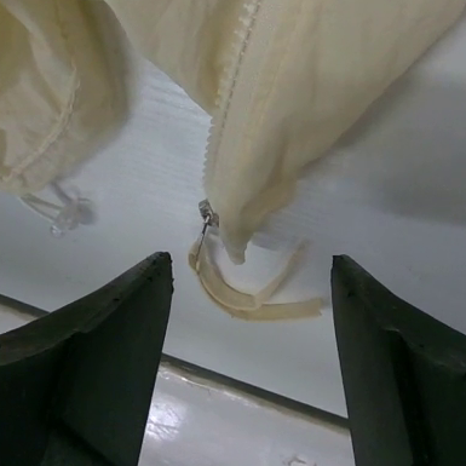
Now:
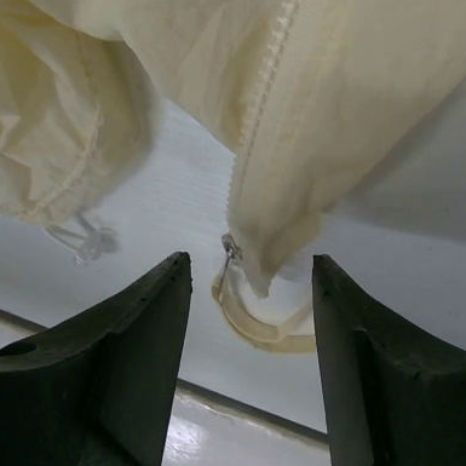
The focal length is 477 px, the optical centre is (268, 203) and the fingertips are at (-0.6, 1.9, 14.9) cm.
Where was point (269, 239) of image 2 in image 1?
[245, 205]
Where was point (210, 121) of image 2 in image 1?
[186, 80]
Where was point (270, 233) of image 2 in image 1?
[246, 198]
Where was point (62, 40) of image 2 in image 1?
out of view
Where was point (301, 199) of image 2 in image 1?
[276, 163]
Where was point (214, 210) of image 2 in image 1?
[191, 177]
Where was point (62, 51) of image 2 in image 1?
[37, 10]
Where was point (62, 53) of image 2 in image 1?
[37, 12]
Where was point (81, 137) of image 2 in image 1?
[57, 100]
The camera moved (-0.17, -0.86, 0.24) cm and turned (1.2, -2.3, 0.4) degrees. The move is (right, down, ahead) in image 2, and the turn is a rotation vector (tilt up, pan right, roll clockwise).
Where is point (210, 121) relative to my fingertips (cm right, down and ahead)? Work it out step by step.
In image 1: (186, 80)
Lens distortion: small
Corrected for the turn = (186, 80) rotated by (-1.2, 2.3, -0.4) degrees = (205, 92)
Disparity in y = 92 − 121 = -29 px
Pixels from centre = 92 − 203 = -111 px
Depth = (focal length × move down − pixels from centre × move ahead) ÷ disparity = (477 × (-0.86) − (-111) × 0.24) ÷ (-29) = (-410.22 − (-26.64)) ÷ (-29) = -383.58 ÷ (-29) = 13.2 cm
Right of the camera = (x − centre x) × depth ÷ focal length = (210 − 268) × 13.2 ÷ 477 = -1.6 cm
Down from the camera = (y − centre y) × depth ÷ focal length = (121 − 203) × 13.2 ÷ 477 = -2.3 cm
From the fingertips = (right, down, depth) − fingertips = (-1.6, -2.3, 13.2) − (-0.6, 1.9, 14.9) = (-1.0, -4.2, -1.7) cm
Would closing now pinch that exact spot? no
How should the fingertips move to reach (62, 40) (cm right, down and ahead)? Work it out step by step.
In image 1: out of view, so can't triangulate
Depth by eye ≈ 14.0 cm
Right of the camera = (x − centre x) × depth ÷ focal length = (62 − 268) × 14.0 ÷ 477 = -6.0 cm
Down from the camera = (y − centre y) × depth ÷ focal length = (40 − 203) × 14.0 ÷ 477 = -4.8 cm
From the fingertips = (right, down, depth) − fingertips = (-6.0, -4.8, 14.0) − (-0.6, 1.9, 14.9) = (-5.4, -6.7, -0.9) cm
Would closing now pinch that exact spot? no
